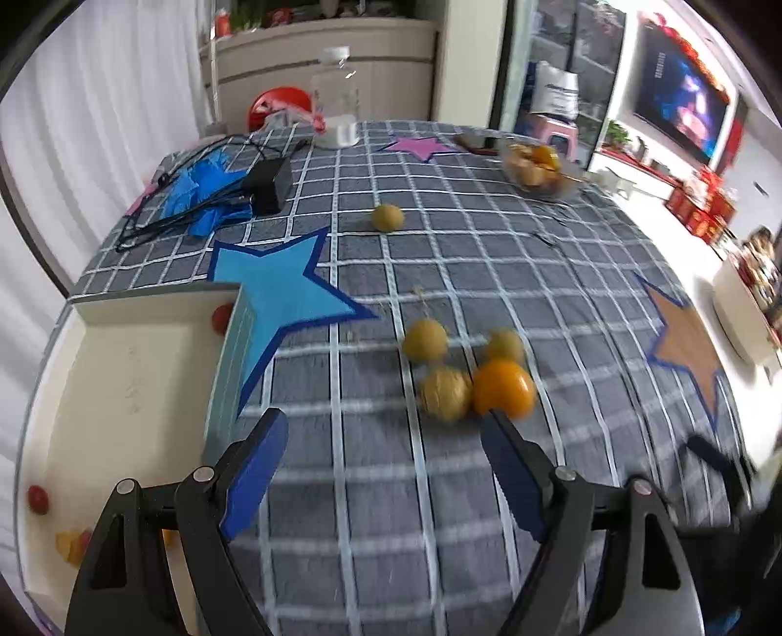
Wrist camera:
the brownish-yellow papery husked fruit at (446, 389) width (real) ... 27 mm
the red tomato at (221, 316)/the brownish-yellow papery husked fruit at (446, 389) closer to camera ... The brownish-yellow papery husked fruit
